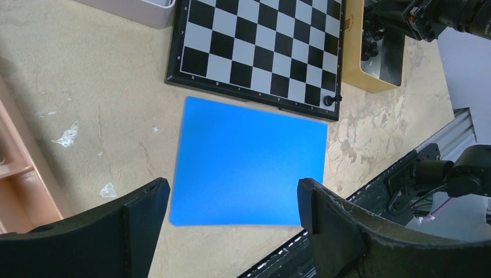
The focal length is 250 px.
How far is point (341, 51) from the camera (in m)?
0.426
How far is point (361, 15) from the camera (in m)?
0.408
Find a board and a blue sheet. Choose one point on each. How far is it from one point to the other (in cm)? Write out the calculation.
Board: at (256, 47), depth ≈ 34.6 cm
Blue sheet: at (251, 150), depth ≈ 34.8 cm
Difference across the image ≈ 14.3 cm
Depth difference = 34.8 - 34.6 = 0.2 cm
Straight-line distance = √(difference across the image² + depth difference²) = √(14.3² + 0.2²) = 14.3 cm
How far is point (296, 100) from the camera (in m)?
0.375
